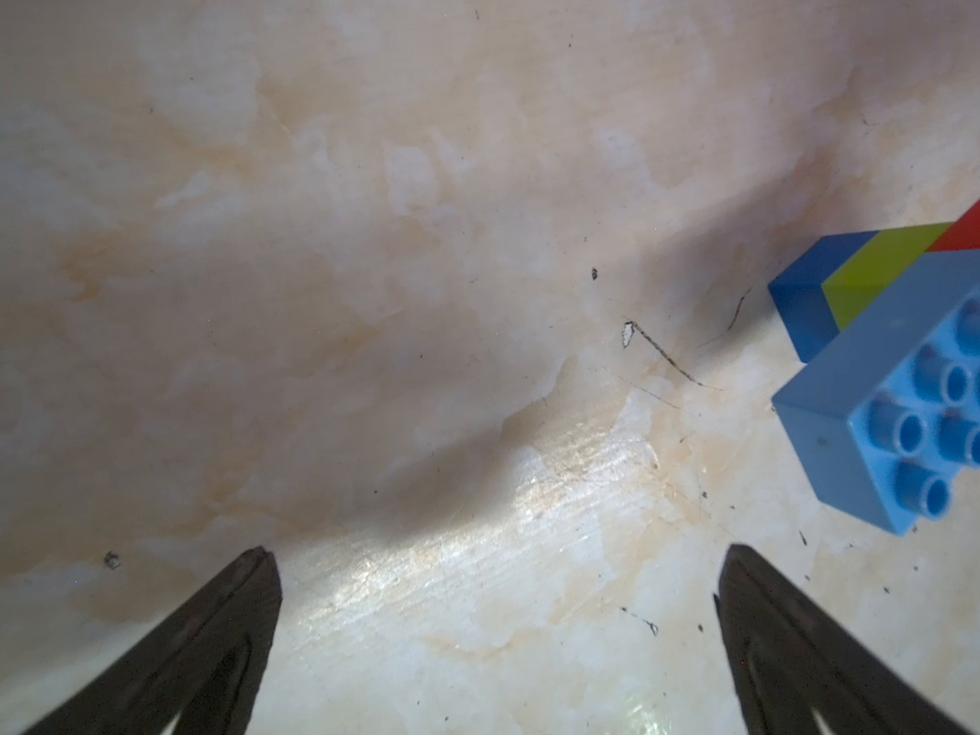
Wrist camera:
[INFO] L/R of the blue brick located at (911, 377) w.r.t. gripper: right
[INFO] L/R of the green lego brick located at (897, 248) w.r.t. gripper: right
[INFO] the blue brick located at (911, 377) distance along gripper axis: 2.3 cm
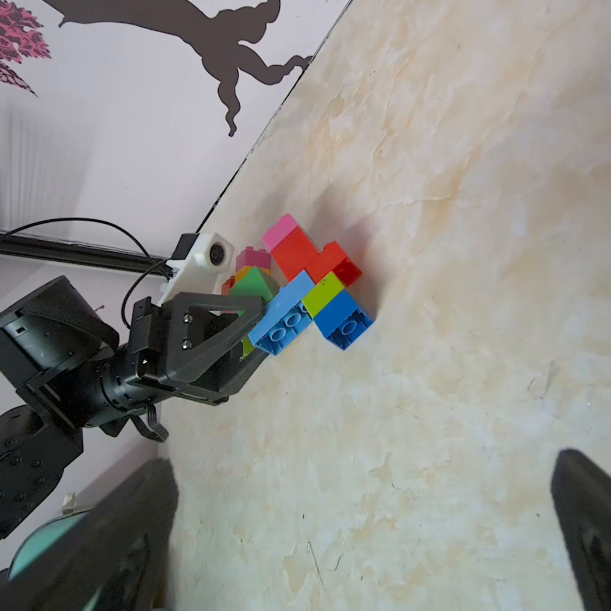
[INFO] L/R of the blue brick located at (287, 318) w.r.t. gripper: left
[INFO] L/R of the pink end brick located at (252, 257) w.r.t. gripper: left
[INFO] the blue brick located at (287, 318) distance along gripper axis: 19.0 cm
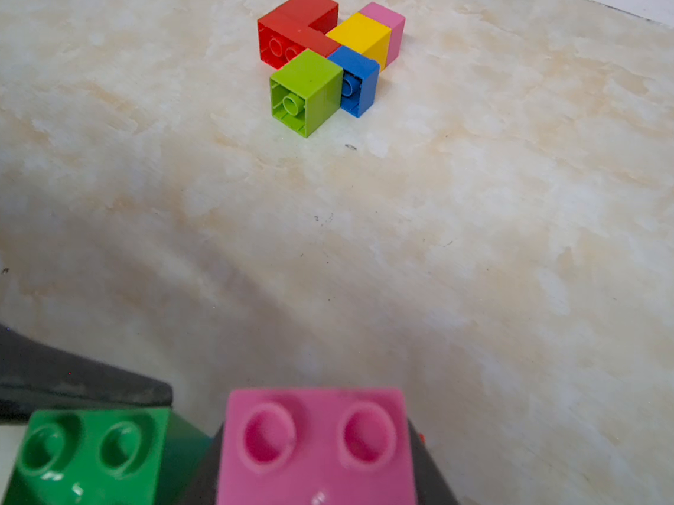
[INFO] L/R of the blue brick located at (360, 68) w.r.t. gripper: right
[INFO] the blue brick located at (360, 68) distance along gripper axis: 21.3 cm
